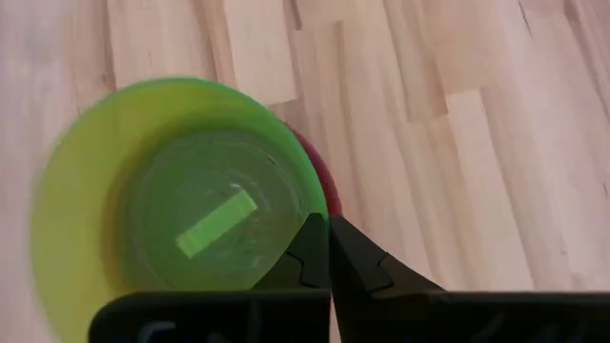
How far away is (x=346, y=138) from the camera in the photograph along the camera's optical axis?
0.213m

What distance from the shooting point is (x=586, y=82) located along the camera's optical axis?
0.199 m

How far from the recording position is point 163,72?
0.237 m

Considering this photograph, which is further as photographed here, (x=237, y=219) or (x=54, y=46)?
(x=54, y=46)

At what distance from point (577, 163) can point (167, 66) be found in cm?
29.1

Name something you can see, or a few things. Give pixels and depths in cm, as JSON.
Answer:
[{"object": "green bowl", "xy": [182, 219], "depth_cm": 13.9}]

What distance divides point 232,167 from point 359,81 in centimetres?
12.2

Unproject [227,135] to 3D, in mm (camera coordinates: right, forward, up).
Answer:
(-34, 140, 17)

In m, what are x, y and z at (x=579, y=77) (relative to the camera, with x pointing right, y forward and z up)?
(0.180, 0.199, 0.062)

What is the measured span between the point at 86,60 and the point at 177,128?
177mm

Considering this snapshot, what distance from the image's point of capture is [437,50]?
213mm

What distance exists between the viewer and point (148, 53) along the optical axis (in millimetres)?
241

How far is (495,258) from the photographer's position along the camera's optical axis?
0.630 feet

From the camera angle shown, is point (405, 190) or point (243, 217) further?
point (405, 190)

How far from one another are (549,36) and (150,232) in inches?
10.63

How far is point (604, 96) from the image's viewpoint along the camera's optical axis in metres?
0.196

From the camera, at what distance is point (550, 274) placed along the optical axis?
0.187 metres

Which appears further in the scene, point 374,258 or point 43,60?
point 43,60
